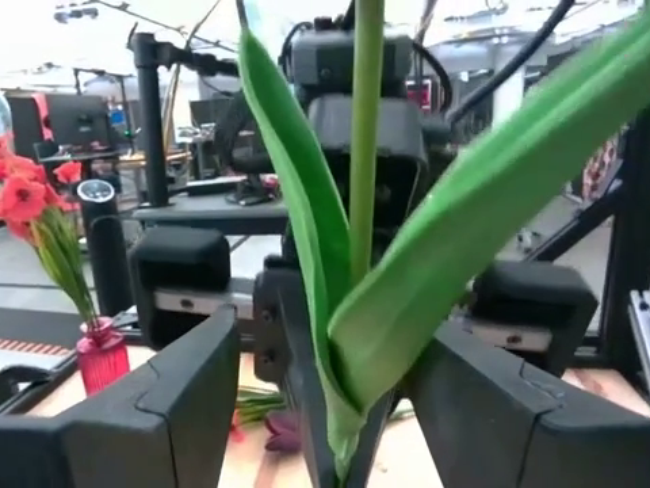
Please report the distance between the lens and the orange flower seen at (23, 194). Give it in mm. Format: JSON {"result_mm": 354}
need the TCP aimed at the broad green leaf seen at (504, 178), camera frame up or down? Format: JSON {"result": "up"}
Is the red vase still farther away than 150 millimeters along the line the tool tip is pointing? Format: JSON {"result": true}
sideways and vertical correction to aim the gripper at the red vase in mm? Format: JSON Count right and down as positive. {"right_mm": -203, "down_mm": 204}
